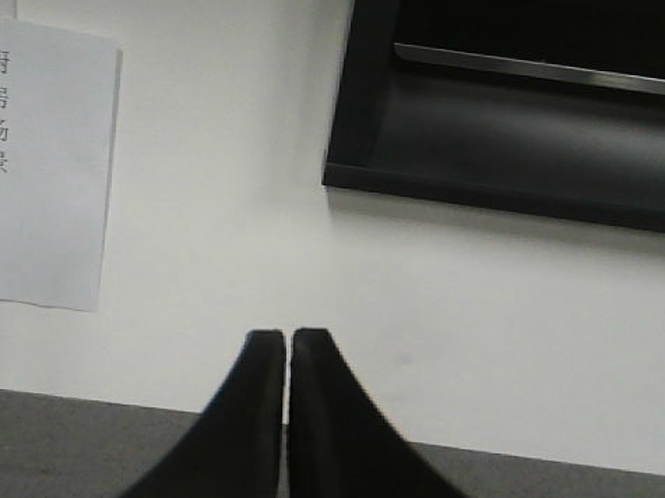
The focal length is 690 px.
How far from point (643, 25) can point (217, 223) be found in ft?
1.38

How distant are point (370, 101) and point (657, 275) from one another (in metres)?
0.35

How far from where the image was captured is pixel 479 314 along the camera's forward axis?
0.74m

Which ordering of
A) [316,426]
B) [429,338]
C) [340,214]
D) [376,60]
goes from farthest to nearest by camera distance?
[429,338], [340,214], [376,60], [316,426]

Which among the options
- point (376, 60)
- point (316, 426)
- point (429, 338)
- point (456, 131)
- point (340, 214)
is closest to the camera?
point (316, 426)

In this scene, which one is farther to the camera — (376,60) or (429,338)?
(429,338)

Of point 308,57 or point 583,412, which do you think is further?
point 583,412

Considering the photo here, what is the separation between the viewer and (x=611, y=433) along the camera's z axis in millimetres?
793

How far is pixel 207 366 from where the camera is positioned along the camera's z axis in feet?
2.51

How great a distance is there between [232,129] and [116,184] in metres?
0.13

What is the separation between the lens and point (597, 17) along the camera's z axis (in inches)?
23.03

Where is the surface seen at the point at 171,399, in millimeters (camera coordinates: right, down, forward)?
(-178, 168, 778)

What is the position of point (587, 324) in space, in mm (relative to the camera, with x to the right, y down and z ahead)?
(262, 77, 744)

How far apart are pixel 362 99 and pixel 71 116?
279 mm

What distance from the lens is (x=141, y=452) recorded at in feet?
2.33

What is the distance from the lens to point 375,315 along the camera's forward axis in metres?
0.74

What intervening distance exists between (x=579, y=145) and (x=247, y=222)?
319 millimetres

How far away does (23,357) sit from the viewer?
75.5 centimetres

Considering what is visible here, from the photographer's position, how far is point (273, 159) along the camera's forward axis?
67.8 cm

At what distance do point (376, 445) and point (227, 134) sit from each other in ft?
1.99

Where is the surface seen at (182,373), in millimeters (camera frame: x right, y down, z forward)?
(-163, 137, 768)

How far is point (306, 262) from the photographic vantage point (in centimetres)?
72.0
